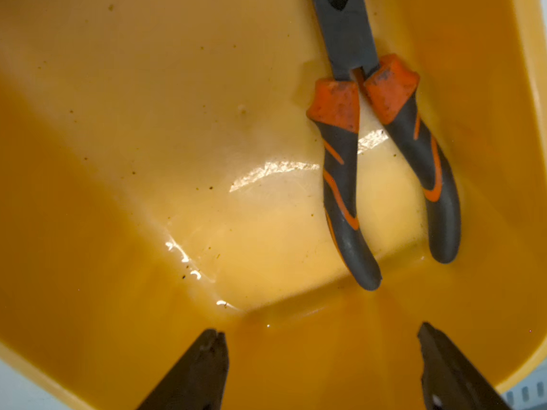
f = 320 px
The horizontal direction the orange-handled pliers at (390, 85) must move in the image to reach the yellow box at (93, 61) is left.
best vertical move in the frame to get closer to the orange-handled pliers at (390, 85): up
